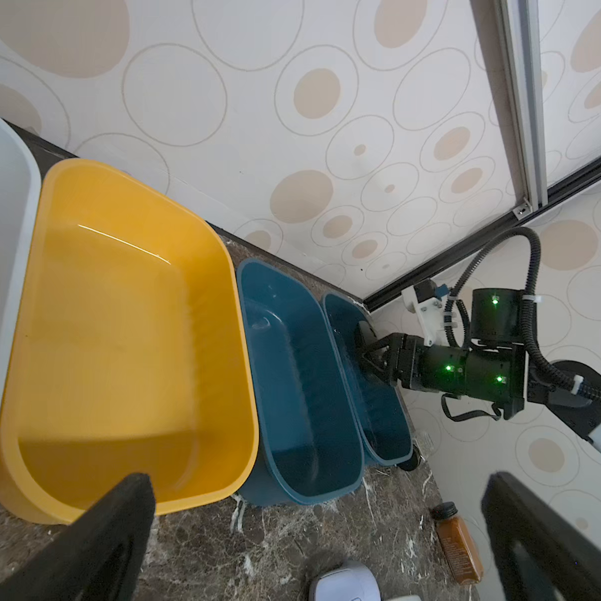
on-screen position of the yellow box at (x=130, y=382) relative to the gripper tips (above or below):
above
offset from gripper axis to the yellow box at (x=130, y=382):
left 149mm, then down 90mm
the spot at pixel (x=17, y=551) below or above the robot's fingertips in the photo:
below
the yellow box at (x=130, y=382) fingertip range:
231mm
